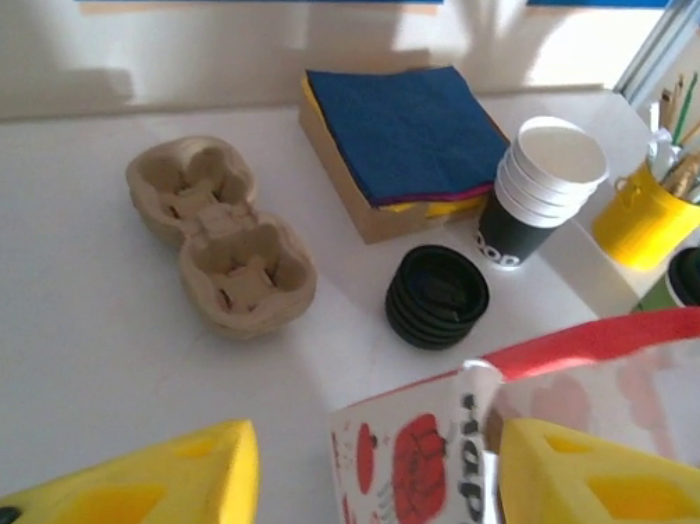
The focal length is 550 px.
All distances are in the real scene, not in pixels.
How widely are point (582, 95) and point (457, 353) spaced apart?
21.85 inches

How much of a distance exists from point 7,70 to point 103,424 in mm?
398

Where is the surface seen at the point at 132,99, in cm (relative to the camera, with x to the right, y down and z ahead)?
(-25.9, -19.5, 65.4)

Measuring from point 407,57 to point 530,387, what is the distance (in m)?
0.627

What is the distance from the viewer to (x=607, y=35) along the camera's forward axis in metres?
0.799

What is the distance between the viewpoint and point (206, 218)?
0.486 metres

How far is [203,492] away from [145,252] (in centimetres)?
50.4

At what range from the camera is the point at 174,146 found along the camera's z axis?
53.0 cm

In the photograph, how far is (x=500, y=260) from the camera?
58.8cm

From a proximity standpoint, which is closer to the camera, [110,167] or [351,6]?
[110,167]

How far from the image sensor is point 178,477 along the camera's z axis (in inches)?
2.88

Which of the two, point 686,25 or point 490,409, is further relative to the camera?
point 686,25

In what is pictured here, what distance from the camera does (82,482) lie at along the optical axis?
7.2 centimetres

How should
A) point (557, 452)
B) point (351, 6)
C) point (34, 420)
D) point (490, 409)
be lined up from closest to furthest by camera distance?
point (557, 452) < point (490, 409) < point (34, 420) < point (351, 6)

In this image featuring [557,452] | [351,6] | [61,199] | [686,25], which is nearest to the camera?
[557,452]

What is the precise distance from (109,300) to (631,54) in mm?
842

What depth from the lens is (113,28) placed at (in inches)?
22.73

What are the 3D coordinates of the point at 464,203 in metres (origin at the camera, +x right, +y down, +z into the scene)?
(0.126, -0.064, 0.597)

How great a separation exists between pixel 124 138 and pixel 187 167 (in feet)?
0.416

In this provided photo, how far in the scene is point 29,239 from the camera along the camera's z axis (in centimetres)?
52.4

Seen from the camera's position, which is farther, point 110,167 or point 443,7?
point 443,7

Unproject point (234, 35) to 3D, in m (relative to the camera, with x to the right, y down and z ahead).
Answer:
(-0.133, -0.261, 0.625)

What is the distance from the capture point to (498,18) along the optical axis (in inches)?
28.15
